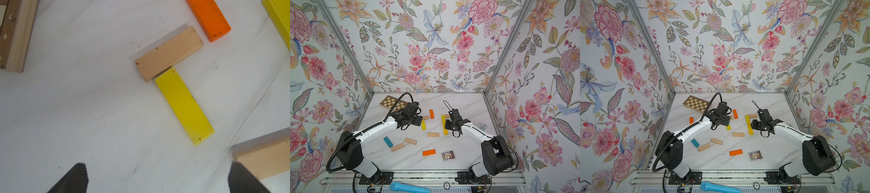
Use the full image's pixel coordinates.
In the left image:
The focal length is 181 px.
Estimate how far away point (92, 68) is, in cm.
24.4
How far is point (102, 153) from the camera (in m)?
0.226
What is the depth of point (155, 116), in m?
0.232
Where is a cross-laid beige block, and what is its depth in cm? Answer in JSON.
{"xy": [168, 53], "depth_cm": 23.1}
